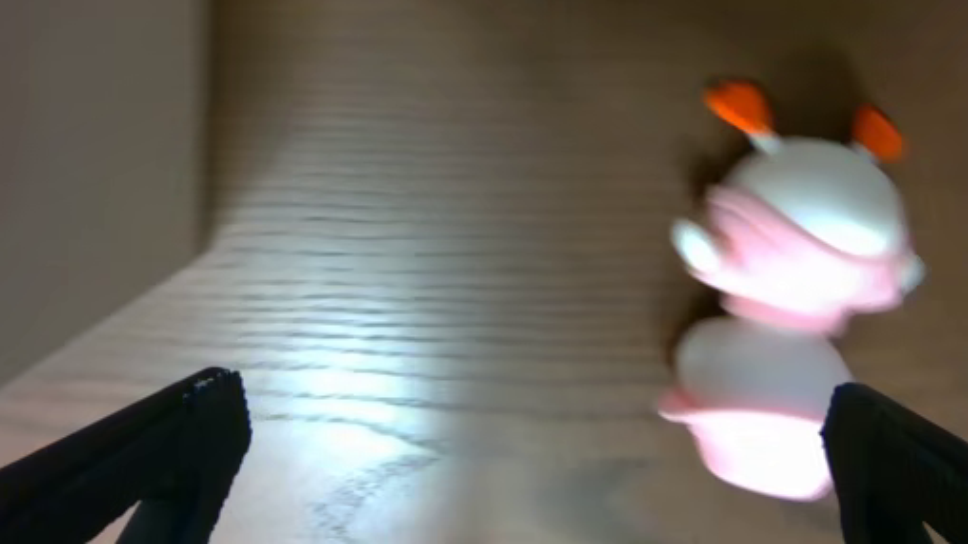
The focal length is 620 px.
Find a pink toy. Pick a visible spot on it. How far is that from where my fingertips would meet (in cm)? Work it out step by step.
Where the fingertips would meet: at (529, 425), depth ≈ 9.5 cm
Pink toy: at (799, 248), depth ≈ 16.5 cm
Ahead = object depth - fingertip depth = 16.5 - 9.5 = 7.0 cm
Right of the fingertips ≈ 7.2 cm
Down from the fingertips ≈ -2.2 cm
Total distance = √(ahead² + right² + down²) = √(7.0² + 7.2² + (-2.2)²) = 10.3 cm
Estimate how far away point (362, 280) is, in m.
0.210
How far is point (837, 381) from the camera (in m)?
0.175
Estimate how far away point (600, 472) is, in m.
0.229
